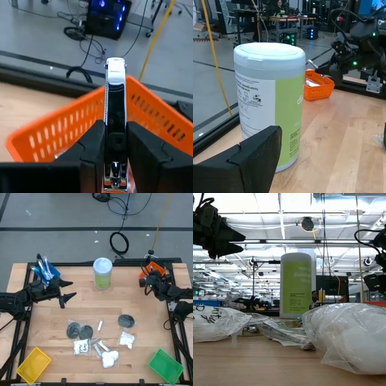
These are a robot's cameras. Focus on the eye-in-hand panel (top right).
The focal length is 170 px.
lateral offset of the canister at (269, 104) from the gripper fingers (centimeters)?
Left: 7.7cm.
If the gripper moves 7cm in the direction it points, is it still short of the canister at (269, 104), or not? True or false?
True.
